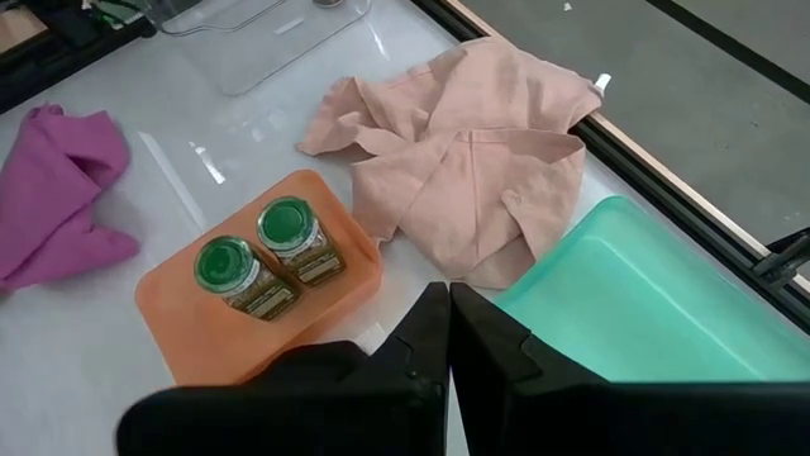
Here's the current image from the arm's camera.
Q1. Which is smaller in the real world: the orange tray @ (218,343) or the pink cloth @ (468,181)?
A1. orange tray

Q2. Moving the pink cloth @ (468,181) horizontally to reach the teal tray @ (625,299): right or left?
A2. right

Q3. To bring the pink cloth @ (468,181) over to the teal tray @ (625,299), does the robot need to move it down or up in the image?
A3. down

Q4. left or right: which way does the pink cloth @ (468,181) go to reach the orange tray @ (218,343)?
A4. left

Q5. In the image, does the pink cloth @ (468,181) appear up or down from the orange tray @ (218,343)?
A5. up

